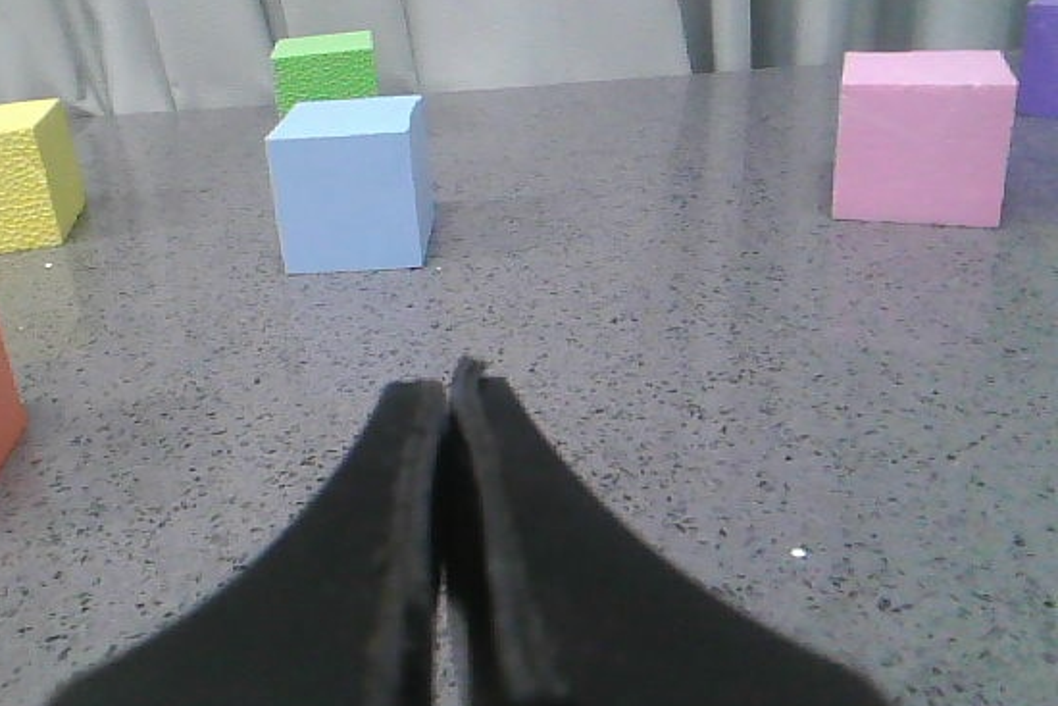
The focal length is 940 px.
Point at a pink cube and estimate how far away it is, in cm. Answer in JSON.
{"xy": [924, 141], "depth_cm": 38.2}
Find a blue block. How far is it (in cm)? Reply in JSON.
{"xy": [347, 158], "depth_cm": 38.4}
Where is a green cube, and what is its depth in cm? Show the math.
Position in the image: (320, 64)
Edges: (275, 76), (374, 65)
Apparent span = √((374 - 275)² + (76 - 65)²) = 100 px
Real span ≈ 5.9 cm
Distance = focal length × real span / apparent span = 940 × 5.9 / 100 = 55.5 cm
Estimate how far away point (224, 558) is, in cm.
24.2
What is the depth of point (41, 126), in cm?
45.9
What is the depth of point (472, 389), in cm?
11.4
